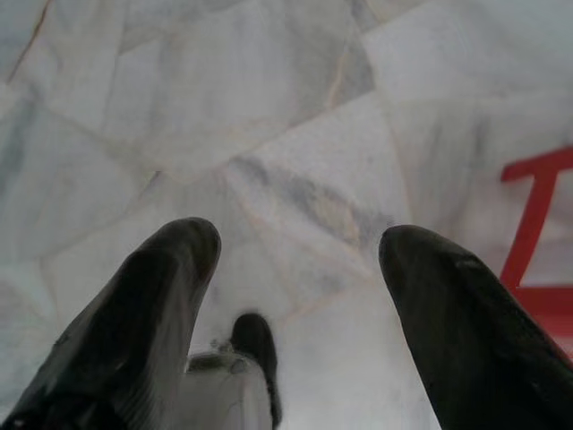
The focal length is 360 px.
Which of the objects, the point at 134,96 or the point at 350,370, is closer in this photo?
the point at 350,370

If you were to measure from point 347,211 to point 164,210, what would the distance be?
0.338m

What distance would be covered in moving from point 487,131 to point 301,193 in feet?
1.252

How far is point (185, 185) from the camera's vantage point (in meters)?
0.667

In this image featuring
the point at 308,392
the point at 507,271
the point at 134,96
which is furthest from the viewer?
the point at 134,96

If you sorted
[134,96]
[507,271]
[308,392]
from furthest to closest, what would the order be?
1. [134,96]
2. [308,392]
3. [507,271]

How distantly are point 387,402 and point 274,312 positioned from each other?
0.239 meters

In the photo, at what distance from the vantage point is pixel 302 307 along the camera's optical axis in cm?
62.2

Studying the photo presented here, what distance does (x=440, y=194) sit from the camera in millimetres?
656

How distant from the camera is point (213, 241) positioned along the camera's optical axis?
10.3 cm

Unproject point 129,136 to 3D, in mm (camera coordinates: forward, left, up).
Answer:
(687, 303, 149)

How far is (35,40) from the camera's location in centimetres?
75.9

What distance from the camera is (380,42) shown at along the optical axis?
71.5 cm

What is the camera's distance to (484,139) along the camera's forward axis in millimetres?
678

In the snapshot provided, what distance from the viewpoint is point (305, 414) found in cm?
59.2

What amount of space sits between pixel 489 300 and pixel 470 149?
70.1 centimetres

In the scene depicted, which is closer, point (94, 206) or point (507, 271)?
point (507, 271)

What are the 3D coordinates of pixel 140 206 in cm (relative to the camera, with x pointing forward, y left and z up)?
(66.0, 27.0, 1.3)

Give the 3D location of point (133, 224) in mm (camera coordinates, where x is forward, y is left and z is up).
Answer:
(654, 279, -20)

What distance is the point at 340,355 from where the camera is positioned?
23.91 inches

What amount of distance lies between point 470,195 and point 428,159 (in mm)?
102

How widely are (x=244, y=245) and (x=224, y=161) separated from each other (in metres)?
0.163

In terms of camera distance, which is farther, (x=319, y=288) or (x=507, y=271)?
(x=319, y=288)
